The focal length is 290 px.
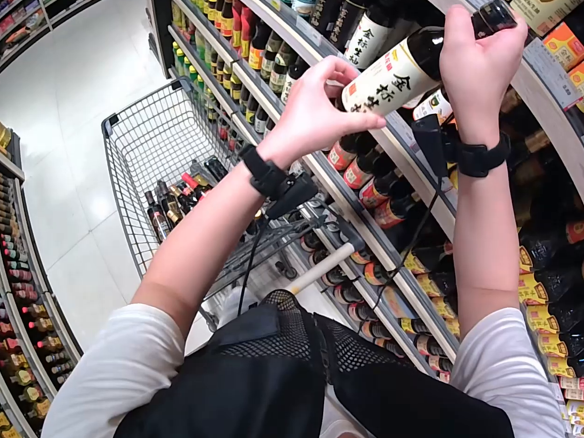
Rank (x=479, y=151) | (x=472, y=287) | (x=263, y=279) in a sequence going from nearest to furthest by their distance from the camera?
(x=479, y=151), (x=472, y=287), (x=263, y=279)

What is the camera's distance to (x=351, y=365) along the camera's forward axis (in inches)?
10.29

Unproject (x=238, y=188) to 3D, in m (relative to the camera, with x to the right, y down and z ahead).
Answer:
(-0.059, -0.033, 0.310)

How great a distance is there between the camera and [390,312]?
1034 mm

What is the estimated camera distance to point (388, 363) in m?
0.258

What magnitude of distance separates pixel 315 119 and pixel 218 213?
14.8cm

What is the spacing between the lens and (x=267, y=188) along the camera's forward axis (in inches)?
12.57

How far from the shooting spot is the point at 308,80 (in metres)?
0.296

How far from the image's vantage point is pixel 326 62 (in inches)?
11.78

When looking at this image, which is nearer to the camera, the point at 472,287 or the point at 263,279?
the point at 472,287

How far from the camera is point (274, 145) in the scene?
12.05 inches

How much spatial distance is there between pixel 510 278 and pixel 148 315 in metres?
0.406

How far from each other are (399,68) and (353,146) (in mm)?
473

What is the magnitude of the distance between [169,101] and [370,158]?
79.4cm

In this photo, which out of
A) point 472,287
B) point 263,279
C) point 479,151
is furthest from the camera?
point 263,279

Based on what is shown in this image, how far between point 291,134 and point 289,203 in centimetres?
8.8

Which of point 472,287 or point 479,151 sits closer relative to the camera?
point 479,151

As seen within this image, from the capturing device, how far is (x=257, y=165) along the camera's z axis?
0.311 metres

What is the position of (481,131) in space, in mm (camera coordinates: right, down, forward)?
(165, -81, 203)

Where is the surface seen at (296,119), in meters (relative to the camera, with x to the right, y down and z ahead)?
(0.003, -0.110, 0.303)

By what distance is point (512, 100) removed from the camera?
0.300 metres

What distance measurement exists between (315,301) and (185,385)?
147.5 cm
